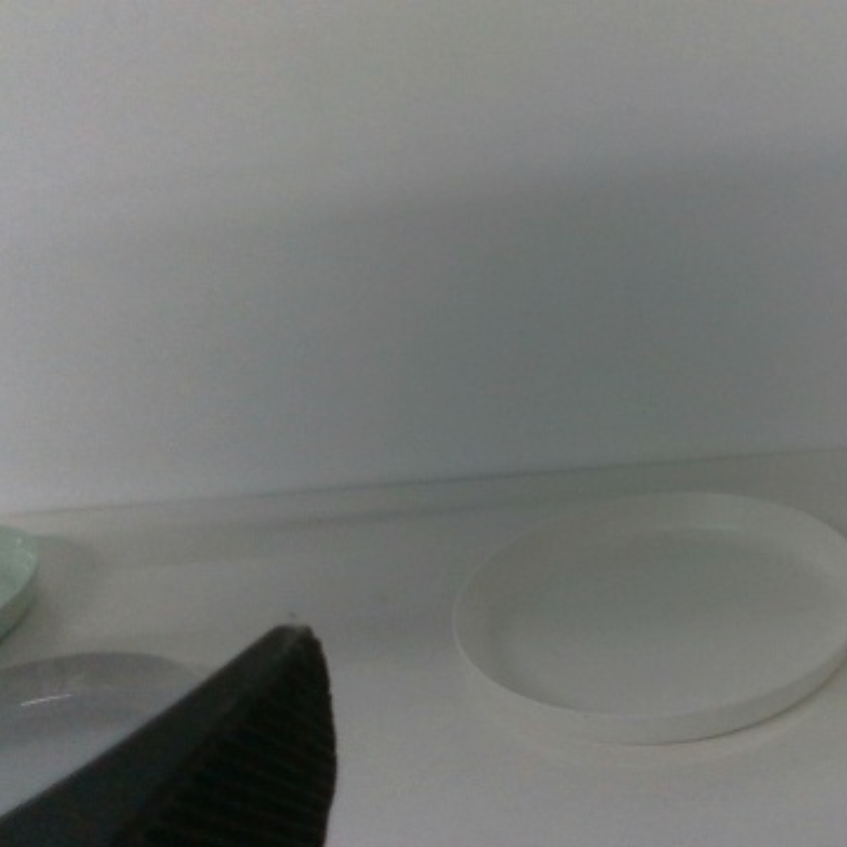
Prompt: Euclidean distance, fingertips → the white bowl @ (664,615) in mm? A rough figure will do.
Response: 369

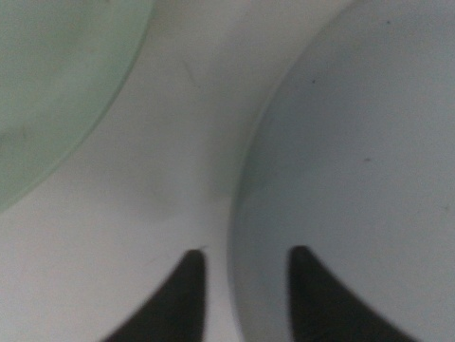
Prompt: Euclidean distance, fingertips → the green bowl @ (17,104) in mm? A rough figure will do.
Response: 85

